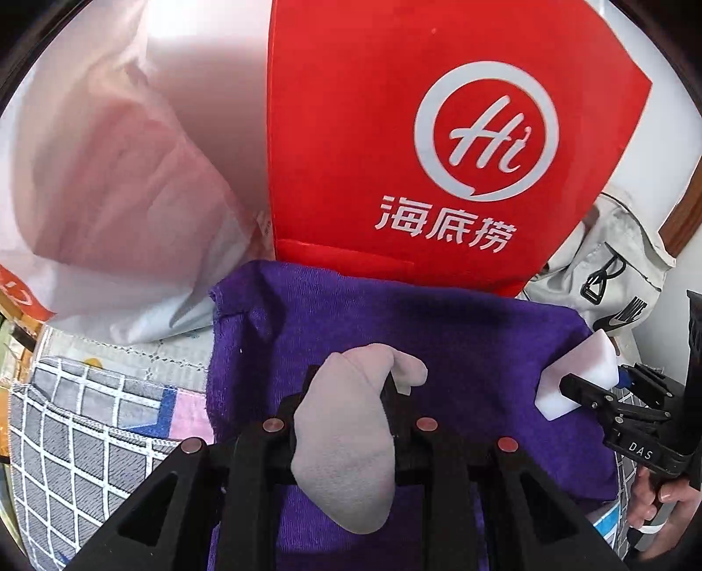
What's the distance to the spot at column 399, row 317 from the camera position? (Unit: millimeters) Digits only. 203
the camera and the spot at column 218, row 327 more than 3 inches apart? yes
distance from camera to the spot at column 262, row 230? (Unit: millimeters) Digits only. 197
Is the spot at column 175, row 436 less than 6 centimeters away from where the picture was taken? no
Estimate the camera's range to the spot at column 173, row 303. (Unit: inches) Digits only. 5.7
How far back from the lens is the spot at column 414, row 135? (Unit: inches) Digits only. 4.3
